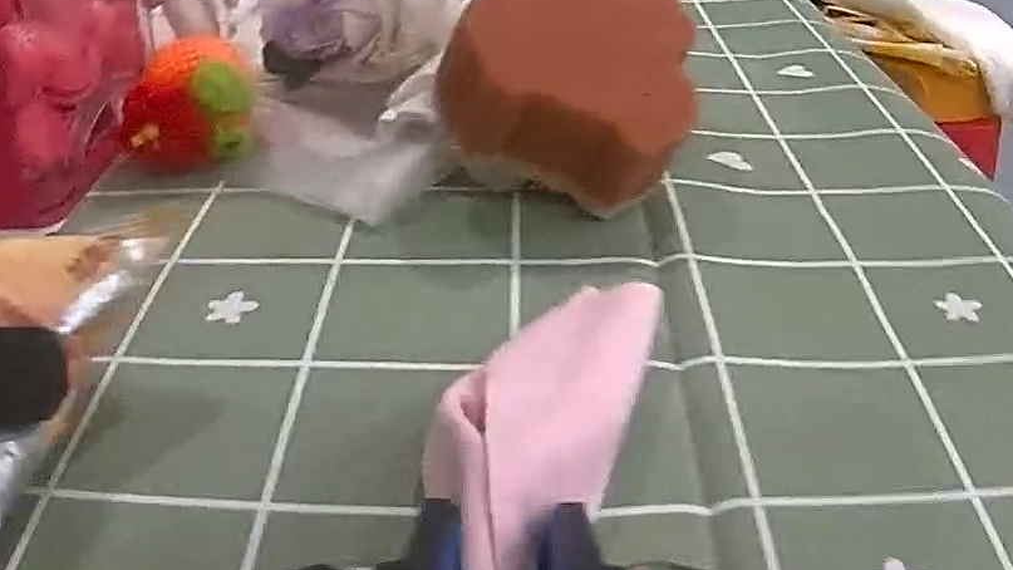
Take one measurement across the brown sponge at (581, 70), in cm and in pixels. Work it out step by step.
True size ~ 7.2 cm
Endpoints: (462, 15), (693, 123)
Apparent size = sqrt((693 - 462)**2 + (123 - 15)**2) = 255 px
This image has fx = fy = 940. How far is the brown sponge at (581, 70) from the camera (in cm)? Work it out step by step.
Depth = focal length * true size / apparent size = 940 * 7.2 / 255 = 26.5 cm
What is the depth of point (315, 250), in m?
0.26
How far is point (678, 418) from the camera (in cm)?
20.1
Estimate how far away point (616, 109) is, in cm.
25.3
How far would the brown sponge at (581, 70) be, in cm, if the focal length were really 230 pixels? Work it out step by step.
Depth = focal length * true size / apparent size = 230 * 7.2 / 255 = 6.5 cm
